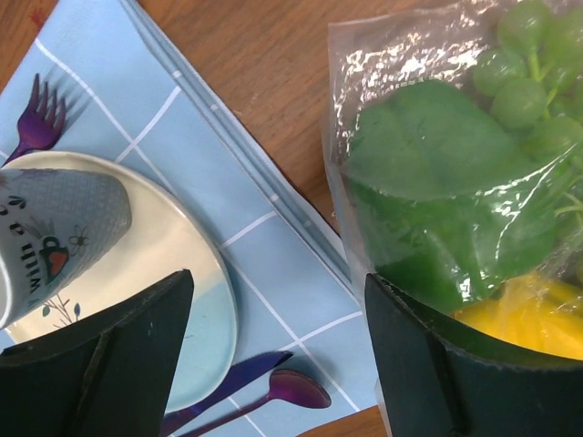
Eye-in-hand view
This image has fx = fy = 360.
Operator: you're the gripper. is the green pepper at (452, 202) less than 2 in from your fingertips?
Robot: No
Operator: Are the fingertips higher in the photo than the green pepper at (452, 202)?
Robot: No
